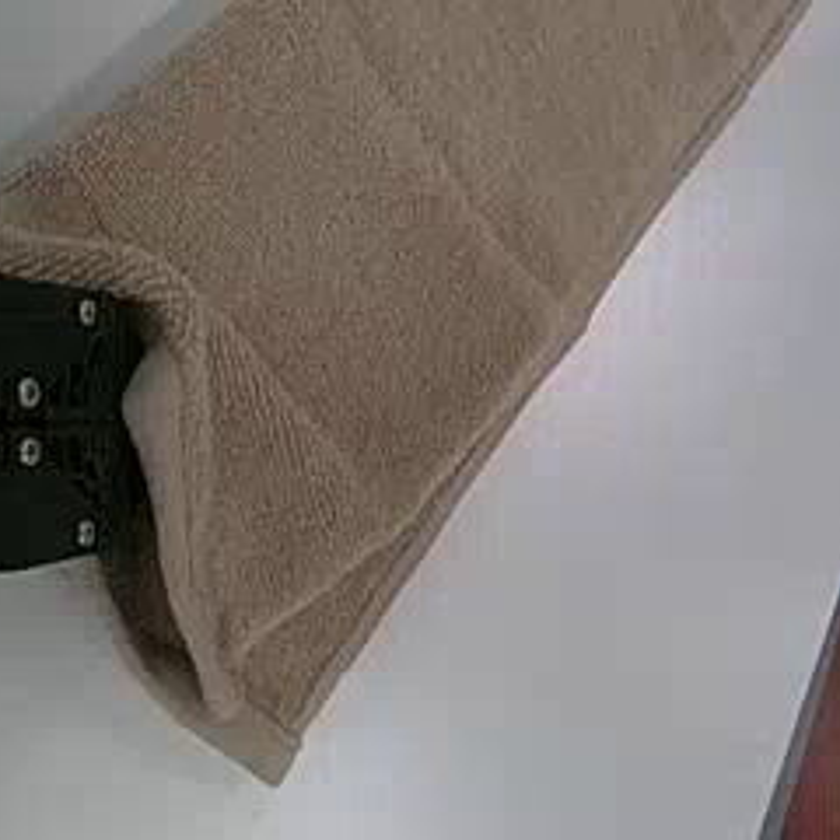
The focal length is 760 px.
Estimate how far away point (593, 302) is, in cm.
32.0
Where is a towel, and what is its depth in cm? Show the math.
Location: (362, 197)
Opposite edges: (113, 105), (533, 390)
Apparent size = √((533 - 113)² + (390 - 105)²) = 508 px
True size ≈ 17.1 cm
Depth = focal length · true size / apparent size = 760 · 17.1 / 508 = 25.6 cm
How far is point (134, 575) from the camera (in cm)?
20.8
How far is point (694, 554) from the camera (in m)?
0.36
